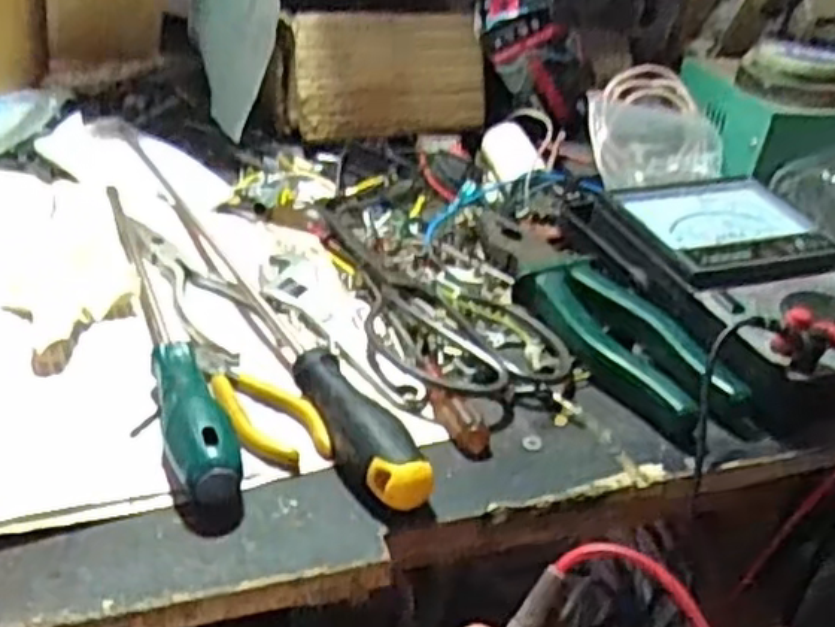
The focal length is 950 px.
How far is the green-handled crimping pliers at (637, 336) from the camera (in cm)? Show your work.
Opposite edges: (476, 224), (746, 439)
Physical size across the view ≈ 18.6 cm
Apparent size = sqrt((746 - 476)^2 + (439 - 224)^2) = 345 px
Depth = focal length * physical size / apparent size = 950 * 18.6 / 345 = 51.2 cm
